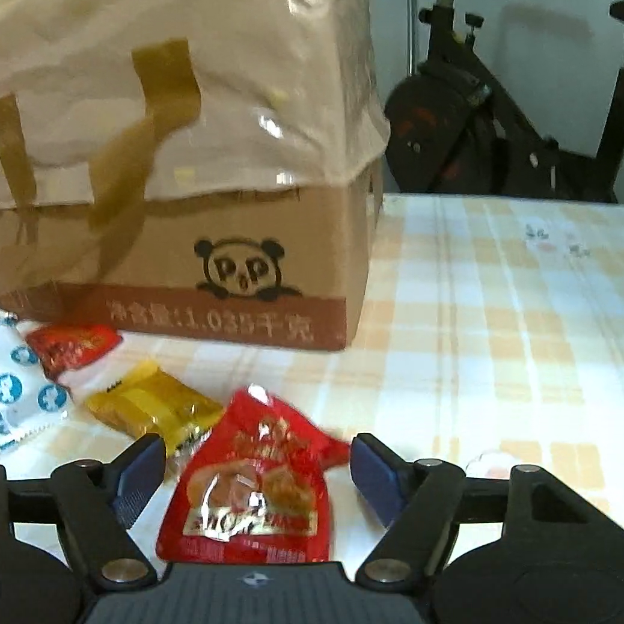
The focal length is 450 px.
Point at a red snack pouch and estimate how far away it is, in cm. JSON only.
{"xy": [253, 501], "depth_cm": 12.0}
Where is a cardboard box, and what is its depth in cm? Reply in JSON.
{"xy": [260, 247], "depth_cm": 20.8}
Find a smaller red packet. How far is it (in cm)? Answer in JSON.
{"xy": [72, 347], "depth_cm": 26.1}
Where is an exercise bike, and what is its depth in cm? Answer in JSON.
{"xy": [503, 113], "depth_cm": 93.3}
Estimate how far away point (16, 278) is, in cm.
28.4
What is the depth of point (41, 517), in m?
0.080
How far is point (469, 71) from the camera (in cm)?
96.1
